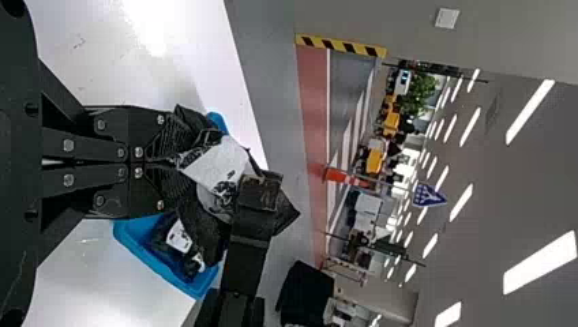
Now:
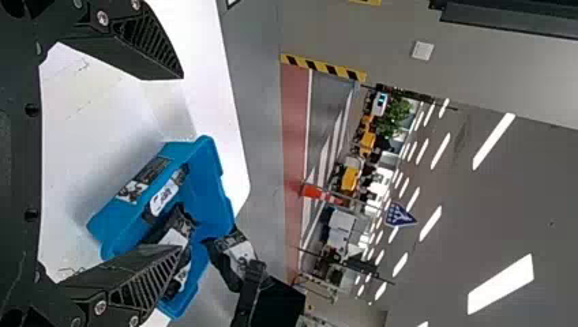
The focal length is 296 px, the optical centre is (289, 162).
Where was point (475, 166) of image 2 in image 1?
[508, 141]
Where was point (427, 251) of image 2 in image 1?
[458, 231]
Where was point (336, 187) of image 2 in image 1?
[360, 170]
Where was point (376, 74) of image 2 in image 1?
[397, 48]
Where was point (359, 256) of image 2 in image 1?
[387, 239]
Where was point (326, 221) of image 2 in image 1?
[352, 205]
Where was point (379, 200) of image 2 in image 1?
[406, 182]
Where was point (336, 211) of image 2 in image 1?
[361, 195]
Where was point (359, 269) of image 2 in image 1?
[387, 251]
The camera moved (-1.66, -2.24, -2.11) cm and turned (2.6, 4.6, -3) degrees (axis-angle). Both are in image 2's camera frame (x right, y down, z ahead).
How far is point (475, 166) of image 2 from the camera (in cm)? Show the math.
Match in image 1: (508, 141)
Lens distortion: small
Corrected for the turn = (508, 141) rotated by (-2.6, -4.6, 3) degrees = (473, 165)
Parallax in x = 473 - 475 = -2 px, too small to triangulate
Depth ~ 434.9 cm
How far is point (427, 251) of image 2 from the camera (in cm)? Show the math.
Match in image 1: (458, 231)
Lens distortion: small
Corrected for the turn = (458, 231) rotated by (-2.6, -4.6, 3) degrees = (426, 250)
Parallax in x = 426 - 427 = -1 px, too small to triangulate
Depth ~ 494.6 cm
